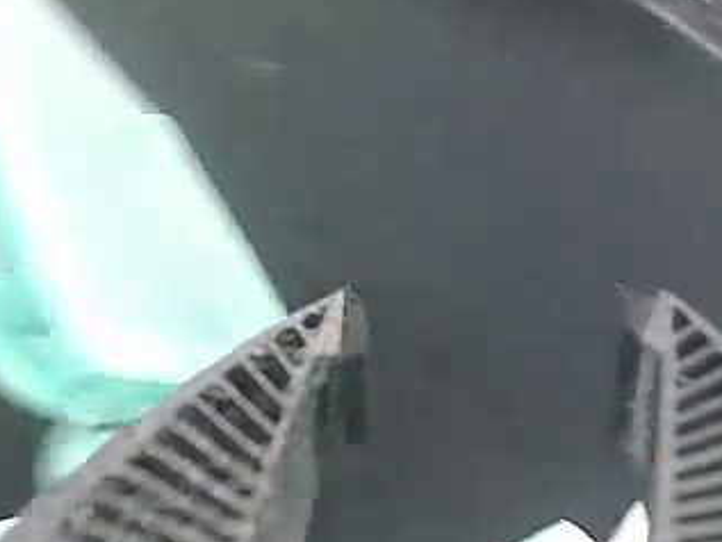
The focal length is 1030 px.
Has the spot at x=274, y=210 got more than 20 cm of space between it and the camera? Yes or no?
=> yes
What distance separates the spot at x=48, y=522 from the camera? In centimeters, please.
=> 9.4 cm
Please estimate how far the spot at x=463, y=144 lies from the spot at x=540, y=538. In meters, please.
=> 0.170 m
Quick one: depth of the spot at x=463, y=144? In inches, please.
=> 17.5 in
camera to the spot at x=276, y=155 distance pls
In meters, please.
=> 0.422 m
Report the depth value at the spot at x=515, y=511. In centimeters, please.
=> 37.0 cm
